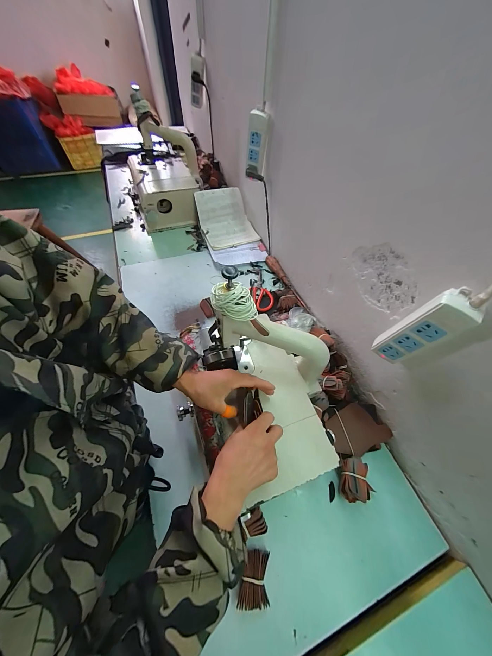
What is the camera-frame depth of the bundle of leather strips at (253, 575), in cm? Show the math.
Opposite edges: (253, 548), (253, 610)
Actual size across the view ≈ 11.1 cm
Size in the image = 610 − 548 = 62 px
Focal length ≈ 230 px
Distance = focal length × actual size ÷ size in the image = 230 × 11.1 ÷ 62 = 41.2 cm
